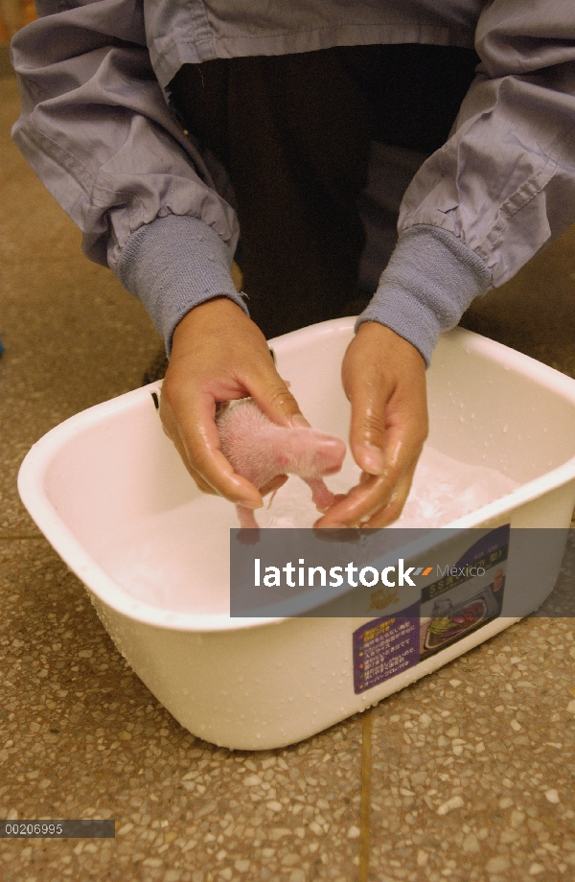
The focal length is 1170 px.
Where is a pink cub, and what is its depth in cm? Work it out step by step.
Position in the image: (277, 452)
Edges: (218, 429), (333, 474)
Size in the image = √((333 − 218)² + (474 − 429)²) = 123 px
Physical size ≈ 9.3 cm
Depth = focal length × physical size / size in the image = 1170 × 9.3 / 123 = 88.5 cm
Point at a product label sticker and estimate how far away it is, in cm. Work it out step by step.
Position in the image: (435, 613)
Edges: (355, 680), (508, 551)
Size in the image = √((508 − 355)² + (680 − 551)²) = 200 px
Physical size ≈ 15.1 cm
Depth = focal length × physical size / size in the image = 1170 × 15.1 / 200 = 88.3 cm
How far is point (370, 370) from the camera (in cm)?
90.2
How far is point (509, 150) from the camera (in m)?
0.918
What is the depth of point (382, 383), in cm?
89.7
